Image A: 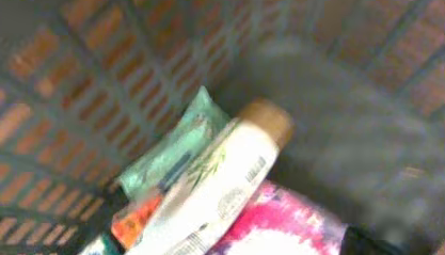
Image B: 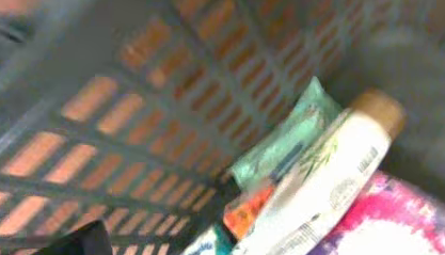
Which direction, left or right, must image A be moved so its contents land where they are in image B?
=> right
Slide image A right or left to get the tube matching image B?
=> right
